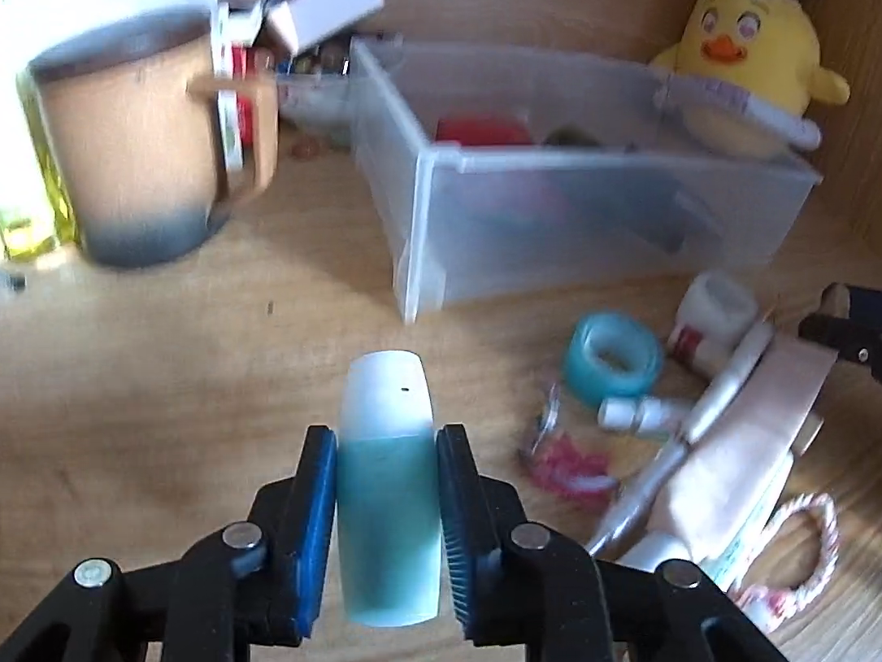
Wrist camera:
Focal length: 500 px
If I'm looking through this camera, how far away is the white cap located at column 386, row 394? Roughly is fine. around 12 cm
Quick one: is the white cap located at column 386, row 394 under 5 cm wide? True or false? true
